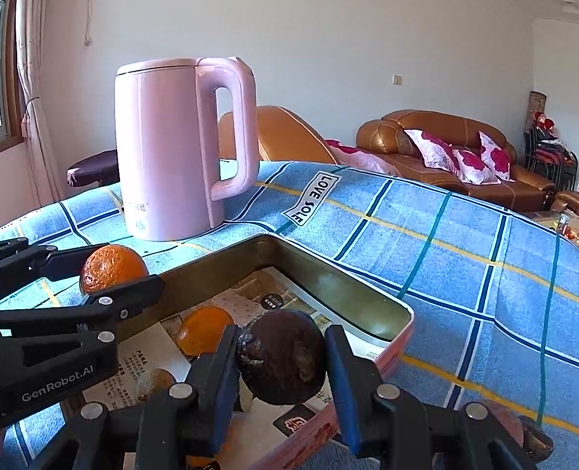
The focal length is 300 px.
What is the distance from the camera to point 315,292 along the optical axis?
9.74 inches

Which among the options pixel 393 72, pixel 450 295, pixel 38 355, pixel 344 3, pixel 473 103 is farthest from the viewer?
pixel 473 103

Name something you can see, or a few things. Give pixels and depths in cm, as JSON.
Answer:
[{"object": "tabletop", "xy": [474, 261], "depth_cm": 27.6}, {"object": "tall pink plastic kettle", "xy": [174, 158], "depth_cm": 31.2}]

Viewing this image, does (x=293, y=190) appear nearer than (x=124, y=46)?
Yes

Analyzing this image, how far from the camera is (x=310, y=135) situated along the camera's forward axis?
1.124 m

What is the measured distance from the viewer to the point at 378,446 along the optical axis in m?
0.059

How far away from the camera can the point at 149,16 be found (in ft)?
5.044

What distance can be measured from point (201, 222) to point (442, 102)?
9.794 ft

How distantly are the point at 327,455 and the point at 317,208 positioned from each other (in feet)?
0.925

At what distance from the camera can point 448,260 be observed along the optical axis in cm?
28.3

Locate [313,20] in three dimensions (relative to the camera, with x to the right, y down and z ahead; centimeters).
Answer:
(19.2, -166.1, 190.3)

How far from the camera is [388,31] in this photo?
2.076 meters

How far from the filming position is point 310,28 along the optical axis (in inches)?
75.85

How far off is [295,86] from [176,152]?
6.851 feet

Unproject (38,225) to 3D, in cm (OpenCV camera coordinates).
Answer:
(-34.5, -2.0, 31.1)

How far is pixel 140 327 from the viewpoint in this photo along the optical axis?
0.202m

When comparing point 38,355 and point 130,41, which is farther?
point 130,41

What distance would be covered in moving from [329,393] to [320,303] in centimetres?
8.7
